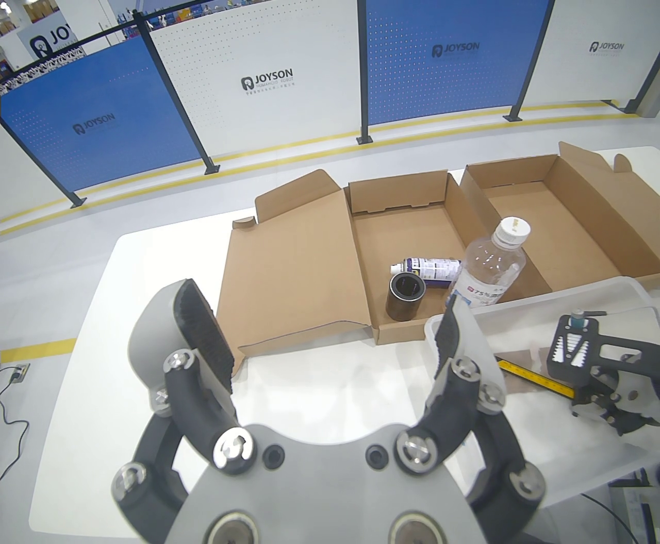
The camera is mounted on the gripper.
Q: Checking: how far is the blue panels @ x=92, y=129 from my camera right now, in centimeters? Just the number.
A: 191.6
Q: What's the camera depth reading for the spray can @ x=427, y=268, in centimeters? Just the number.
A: 40.0
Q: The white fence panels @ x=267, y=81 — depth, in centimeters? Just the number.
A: 185.6
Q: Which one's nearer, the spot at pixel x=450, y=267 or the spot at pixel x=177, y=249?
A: spot at pixel x=450, y=267
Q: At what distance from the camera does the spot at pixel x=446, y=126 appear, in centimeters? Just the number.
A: 220.5
